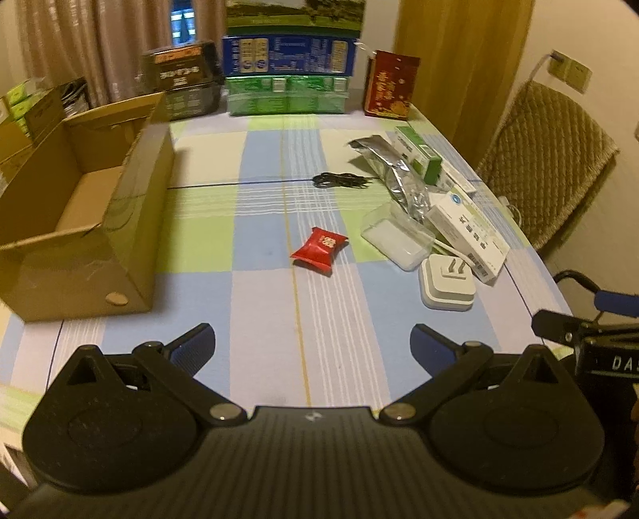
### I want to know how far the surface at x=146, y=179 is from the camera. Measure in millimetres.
314 millimetres

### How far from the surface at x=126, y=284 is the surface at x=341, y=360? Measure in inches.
8.6 inches

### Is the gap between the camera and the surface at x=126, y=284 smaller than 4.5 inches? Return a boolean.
false

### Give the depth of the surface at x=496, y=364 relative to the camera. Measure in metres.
0.077 metres

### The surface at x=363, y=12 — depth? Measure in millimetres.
443 millimetres

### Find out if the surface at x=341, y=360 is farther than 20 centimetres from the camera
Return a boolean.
true

